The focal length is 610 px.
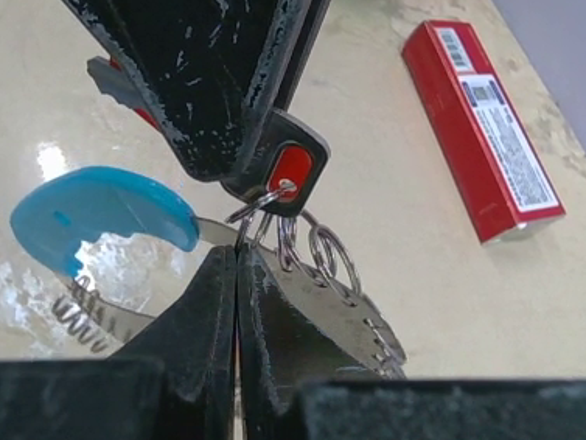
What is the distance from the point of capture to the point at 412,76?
0.532 m

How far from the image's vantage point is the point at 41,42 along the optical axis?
0.424 metres

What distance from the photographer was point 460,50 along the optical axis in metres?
0.509

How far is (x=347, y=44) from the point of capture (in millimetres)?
526

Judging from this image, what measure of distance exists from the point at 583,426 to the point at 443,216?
0.461 m

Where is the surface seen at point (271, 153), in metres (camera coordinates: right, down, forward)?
(-0.004, -0.013, 0.122)

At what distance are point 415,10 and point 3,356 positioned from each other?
1.500ft

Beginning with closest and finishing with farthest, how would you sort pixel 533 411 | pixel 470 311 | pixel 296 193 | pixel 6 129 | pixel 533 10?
1. pixel 533 411
2. pixel 296 193
3. pixel 6 129
4. pixel 470 311
5. pixel 533 10

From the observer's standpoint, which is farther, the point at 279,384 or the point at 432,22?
the point at 432,22

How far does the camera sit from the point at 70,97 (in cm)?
41.4

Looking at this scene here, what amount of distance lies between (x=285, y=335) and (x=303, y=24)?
0.174ft

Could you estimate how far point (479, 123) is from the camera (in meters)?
0.480

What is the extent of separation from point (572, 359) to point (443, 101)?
217 millimetres

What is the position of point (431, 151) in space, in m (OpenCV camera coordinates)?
(0.112, -0.056, 0.507)

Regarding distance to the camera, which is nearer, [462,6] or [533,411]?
[533,411]

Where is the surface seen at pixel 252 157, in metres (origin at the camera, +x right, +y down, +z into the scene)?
(-0.008, -0.013, 0.122)

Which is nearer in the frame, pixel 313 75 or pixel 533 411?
pixel 533 411

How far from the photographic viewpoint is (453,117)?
49.5 cm

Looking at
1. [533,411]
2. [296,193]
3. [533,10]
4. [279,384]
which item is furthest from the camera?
[533,10]

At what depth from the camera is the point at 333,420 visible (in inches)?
1.30

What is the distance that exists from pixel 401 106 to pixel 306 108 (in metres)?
0.087

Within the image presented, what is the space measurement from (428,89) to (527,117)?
11.1 centimetres

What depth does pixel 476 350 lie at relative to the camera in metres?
0.444
